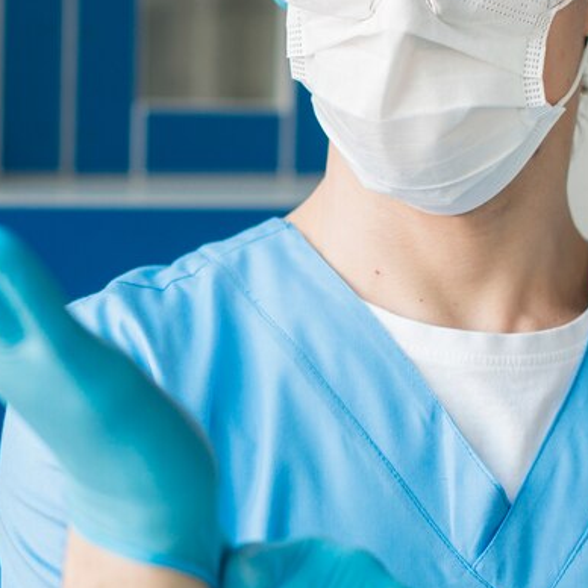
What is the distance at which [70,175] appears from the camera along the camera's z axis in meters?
2.82

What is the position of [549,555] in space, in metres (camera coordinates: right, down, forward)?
(0.19, 0.19, 1.17)

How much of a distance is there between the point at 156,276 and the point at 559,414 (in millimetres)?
329

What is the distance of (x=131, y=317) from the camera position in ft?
3.69

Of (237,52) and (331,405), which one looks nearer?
(331,405)

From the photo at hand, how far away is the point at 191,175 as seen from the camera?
2.89m

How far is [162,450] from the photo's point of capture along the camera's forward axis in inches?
29.7

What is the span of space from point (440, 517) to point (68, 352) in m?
0.51

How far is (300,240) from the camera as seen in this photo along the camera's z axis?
126 centimetres

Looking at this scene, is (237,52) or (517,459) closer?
(517,459)

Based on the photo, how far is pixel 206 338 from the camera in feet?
3.81

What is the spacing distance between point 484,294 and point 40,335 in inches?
23.5

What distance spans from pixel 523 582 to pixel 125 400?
20.0 inches

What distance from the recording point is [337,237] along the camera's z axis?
1253 mm

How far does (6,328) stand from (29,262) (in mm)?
37

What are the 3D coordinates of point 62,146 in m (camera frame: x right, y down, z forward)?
(-0.42, -0.27, 2.81)

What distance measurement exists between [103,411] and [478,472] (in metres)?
0.50

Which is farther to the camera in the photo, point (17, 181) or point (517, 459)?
point (17, 181)

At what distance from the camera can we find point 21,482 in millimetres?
1040

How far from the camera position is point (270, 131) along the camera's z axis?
2.93 meters

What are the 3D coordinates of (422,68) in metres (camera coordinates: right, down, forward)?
(0.09, -0.17, 1.16)
